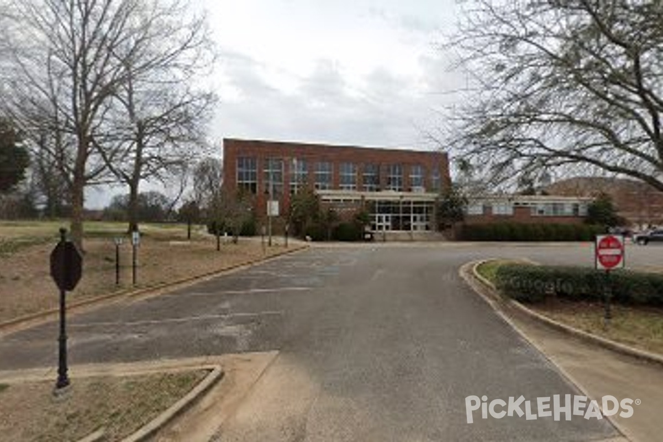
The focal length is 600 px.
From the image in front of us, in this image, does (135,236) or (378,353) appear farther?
(135,236)

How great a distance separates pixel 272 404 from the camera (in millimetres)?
7551

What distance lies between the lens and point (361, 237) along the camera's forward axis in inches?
2197

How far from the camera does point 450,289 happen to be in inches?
708

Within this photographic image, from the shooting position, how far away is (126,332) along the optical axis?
41.7ft

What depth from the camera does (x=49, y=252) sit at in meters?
23.5

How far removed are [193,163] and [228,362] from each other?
61.7 ft

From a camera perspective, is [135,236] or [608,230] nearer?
[135,236]

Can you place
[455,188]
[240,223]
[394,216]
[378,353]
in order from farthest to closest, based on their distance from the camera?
1. [394,216]
2. [240,223]
3. [455,188]
4. [378,353]

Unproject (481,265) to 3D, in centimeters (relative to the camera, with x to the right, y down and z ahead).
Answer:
(605, 179, 2433)

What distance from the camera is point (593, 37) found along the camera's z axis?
13570 millimetres

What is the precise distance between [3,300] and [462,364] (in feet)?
43.0

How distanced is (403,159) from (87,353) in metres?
68.1

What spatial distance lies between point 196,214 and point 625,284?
37.2 metres

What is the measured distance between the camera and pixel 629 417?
265 inches

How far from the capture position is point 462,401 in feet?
23.9

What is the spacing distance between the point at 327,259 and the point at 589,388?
23.6 metres

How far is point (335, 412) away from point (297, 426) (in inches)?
22.0

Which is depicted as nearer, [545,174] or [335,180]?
[545,174]

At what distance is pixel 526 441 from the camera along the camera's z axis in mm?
6059

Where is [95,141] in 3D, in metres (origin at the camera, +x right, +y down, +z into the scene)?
(-9.18, -3.10, 23.45)

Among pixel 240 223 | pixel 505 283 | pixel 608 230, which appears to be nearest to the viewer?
pixel 505 283

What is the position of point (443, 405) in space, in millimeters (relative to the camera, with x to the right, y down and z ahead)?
(1329, 2189, 7164)
